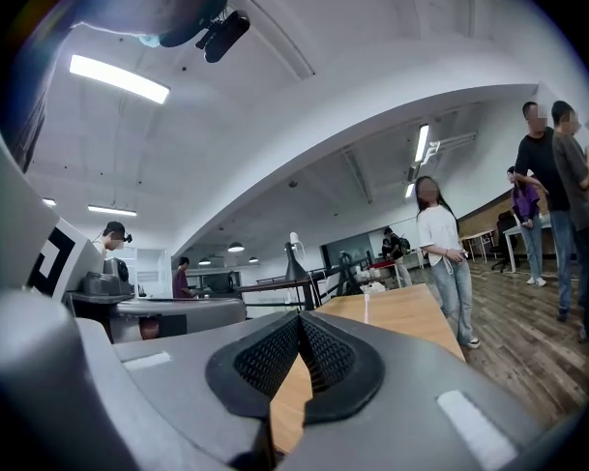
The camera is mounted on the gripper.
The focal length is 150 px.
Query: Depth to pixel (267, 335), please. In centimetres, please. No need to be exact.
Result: 7 cm
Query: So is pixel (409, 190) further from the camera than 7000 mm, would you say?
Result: No
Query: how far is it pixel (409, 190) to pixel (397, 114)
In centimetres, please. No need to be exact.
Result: 425 cm
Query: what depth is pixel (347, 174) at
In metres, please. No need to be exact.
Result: 3.78 m
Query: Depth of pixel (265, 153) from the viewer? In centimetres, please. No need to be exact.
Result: 163 cm
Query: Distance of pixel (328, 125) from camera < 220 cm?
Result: Yes
